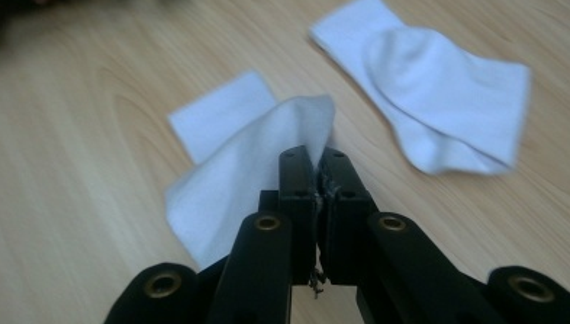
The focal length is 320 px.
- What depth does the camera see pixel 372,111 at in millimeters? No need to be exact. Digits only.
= 232
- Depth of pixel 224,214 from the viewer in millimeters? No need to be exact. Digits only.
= 179
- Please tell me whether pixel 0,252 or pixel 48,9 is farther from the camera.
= pixel 48,9
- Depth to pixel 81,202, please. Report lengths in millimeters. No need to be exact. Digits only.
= 200
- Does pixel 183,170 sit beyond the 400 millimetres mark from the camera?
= Nope.
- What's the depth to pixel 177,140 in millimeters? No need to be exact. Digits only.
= 217
